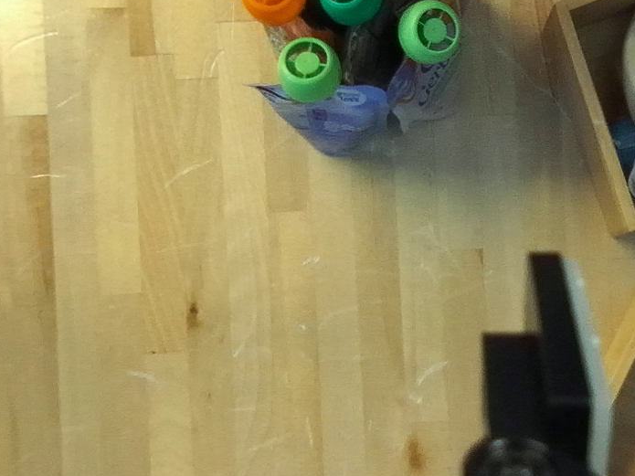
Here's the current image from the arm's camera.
- the spot at (628, 269) depth from viewpoint: 24 in
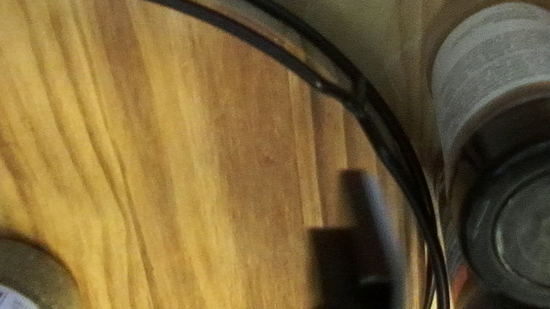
- the round rack @ (210, 171) depth from viewpoint: 10 in
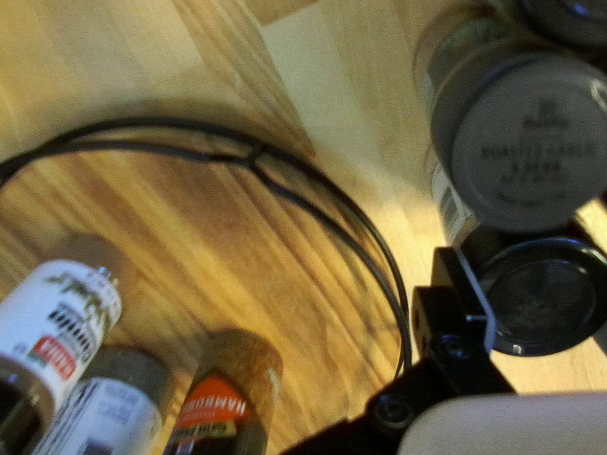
- the black-capped jar @ (549, 292) depth from viewpoint: 5 in
